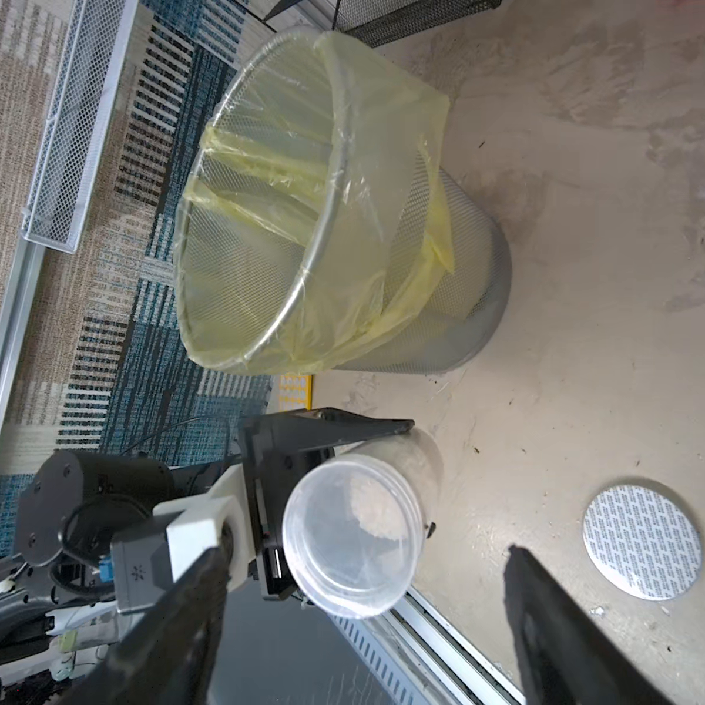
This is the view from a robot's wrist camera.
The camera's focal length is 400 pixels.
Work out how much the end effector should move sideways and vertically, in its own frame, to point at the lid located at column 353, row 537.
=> left 0.01 m, down 0.04 m
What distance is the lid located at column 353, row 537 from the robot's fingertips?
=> 0.06 m
